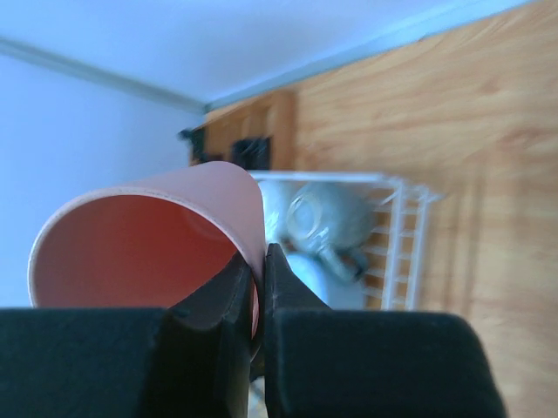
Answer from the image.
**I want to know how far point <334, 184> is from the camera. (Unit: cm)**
~40.8 cm.

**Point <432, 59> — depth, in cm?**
~44.0 cm.

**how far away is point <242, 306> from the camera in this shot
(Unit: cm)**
~8.1 cm.

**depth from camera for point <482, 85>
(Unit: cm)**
~38.9 cm.

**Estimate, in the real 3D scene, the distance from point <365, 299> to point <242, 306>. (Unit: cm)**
~43.5 cm.

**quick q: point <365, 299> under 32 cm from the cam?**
Nope.

